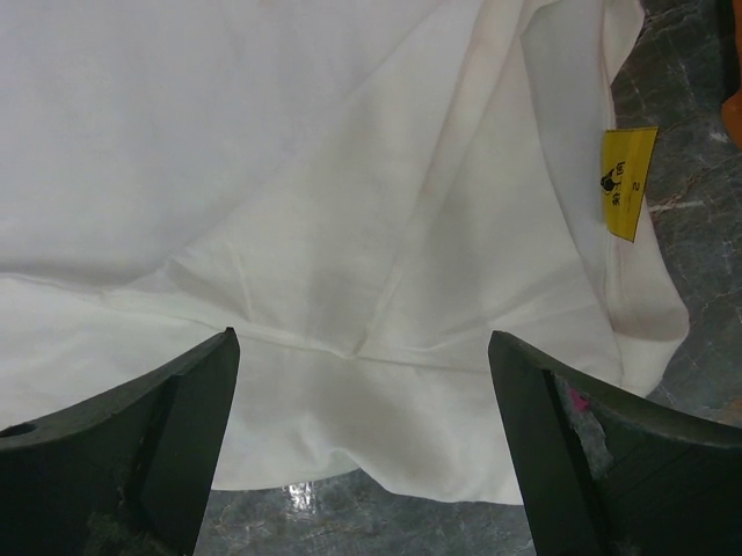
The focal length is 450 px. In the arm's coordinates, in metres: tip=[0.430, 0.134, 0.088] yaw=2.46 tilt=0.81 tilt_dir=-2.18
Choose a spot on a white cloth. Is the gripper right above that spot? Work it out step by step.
White cloth: pixel (354, 184)
Spot straight below the gripper: (374, 316)
Error right in the picture ≈ -0.009 m
Error up in the picture ≈ 0.061 m
Picture right, in the arm's axes = (cos(yaw), sin(yaw)) = (cos(2.46), sin(2.46)) = (-0.777, 0.630)
Picture up, in the arm's axes = (-sin(yaw), cos(yaw)) = (-0.630, -0.777)
Move = error right · picture right + error up · picture up = -0.009 · (-0.777, 0.630) + 0.061 · (-0.630, -0.777) = (-0.031, -0.053) m
Target = tip + move = (0.430, 0.134) + (-0.031, -0.053) = (0.399, 0.081) m
Distance to move = √((-0.031)² + (-0.053)²) = 0.061 m
Lined up (within 0.02 m)? 0.061 ≥ 0.02, so no
